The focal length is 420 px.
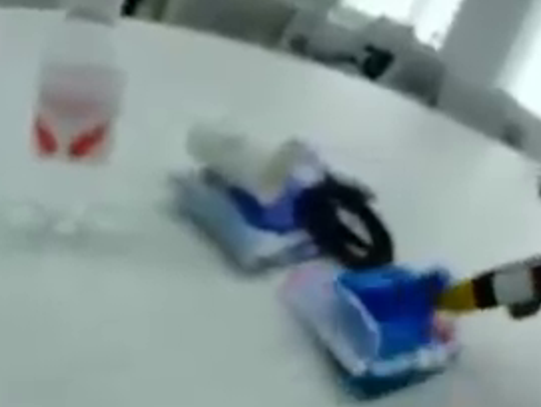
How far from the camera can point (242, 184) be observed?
35.2 centimetres

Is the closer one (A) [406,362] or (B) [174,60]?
(A) [406,362]

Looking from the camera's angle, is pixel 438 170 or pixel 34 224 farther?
pixel 438 170

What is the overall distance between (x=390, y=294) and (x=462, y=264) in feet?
0.775

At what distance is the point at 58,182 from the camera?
1.046 feet

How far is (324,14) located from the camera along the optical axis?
9.563 feet

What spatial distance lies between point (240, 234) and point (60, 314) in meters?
0.152

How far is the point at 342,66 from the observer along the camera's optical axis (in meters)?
2.723

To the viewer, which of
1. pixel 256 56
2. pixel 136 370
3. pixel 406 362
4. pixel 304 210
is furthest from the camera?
pixel 256 56

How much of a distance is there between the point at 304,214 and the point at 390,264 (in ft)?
0.319

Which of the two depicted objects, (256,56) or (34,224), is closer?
(34,224)

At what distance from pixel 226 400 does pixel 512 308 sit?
0.217 meters

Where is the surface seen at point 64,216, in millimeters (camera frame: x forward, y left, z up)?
(289, 151, -6)

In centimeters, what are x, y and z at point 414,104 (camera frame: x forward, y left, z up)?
(129.8, -46.6, 32.8)

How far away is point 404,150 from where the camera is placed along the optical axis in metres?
0.770

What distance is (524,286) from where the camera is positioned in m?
0.258

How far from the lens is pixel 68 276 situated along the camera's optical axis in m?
0.245

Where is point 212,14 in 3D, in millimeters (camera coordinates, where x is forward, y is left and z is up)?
(1401, 183, 678)

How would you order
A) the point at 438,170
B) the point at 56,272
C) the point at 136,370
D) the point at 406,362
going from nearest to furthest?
1. the point at 136,370
2. the point at 56,272
3. the point at 406,362
4. the point at 438,170

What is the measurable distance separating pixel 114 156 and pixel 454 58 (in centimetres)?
323.1

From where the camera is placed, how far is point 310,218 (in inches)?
15.09

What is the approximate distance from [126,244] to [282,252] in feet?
0.396

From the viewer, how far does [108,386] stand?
7.68 inches
